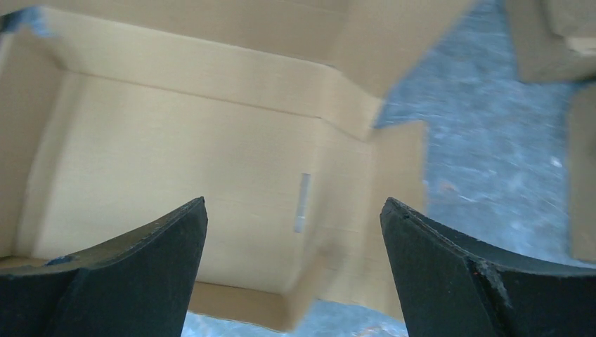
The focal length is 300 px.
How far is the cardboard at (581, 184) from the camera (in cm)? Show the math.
True size ~ 17.5 cm
Opposite edges: (581, 90), (581, 259)
Size in the image = 259 - 90 = 169 px
Depth = focal length * true size / size in the image = 300 * 17.5 / 169 = 31.1 cm
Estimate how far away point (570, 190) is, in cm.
31.5
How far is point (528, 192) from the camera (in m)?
0.32
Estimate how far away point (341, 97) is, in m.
0.31
